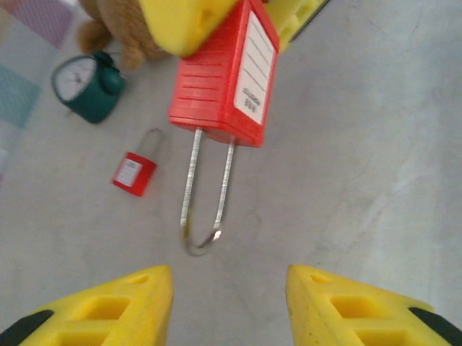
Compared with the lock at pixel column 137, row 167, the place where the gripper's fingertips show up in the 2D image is lower.
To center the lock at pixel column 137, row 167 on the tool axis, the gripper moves 11 centimetres to the left and 7 centimetres down.
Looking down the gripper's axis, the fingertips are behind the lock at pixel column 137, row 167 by 24 centimetres.
